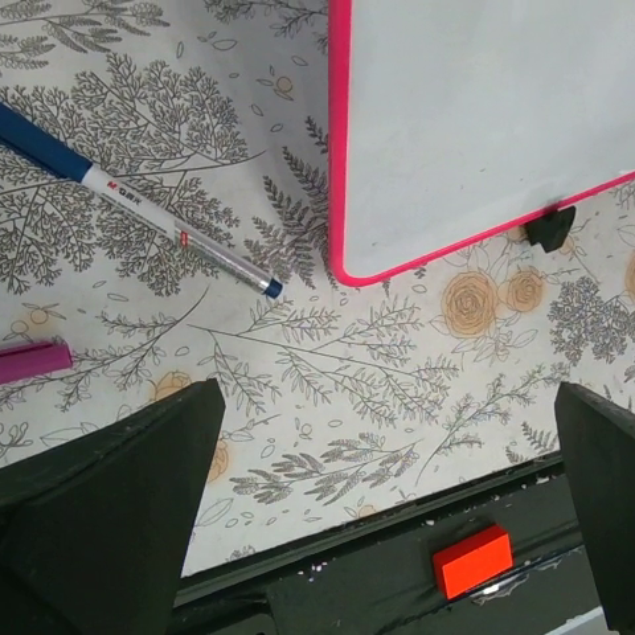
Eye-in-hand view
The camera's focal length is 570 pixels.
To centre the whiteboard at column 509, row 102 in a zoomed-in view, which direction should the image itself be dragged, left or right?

Left

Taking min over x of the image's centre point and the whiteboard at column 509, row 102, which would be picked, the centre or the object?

The centre

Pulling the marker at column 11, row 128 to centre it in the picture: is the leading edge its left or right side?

Right

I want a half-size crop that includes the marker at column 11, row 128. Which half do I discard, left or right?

Right

